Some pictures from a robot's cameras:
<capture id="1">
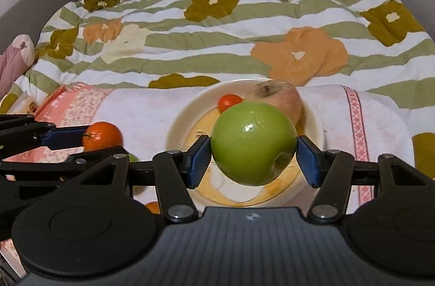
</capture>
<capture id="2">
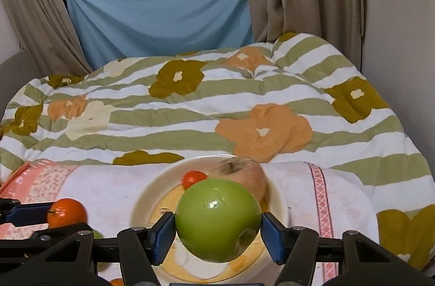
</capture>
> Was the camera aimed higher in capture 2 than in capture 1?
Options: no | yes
yes
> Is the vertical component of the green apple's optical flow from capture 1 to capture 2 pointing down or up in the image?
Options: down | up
down
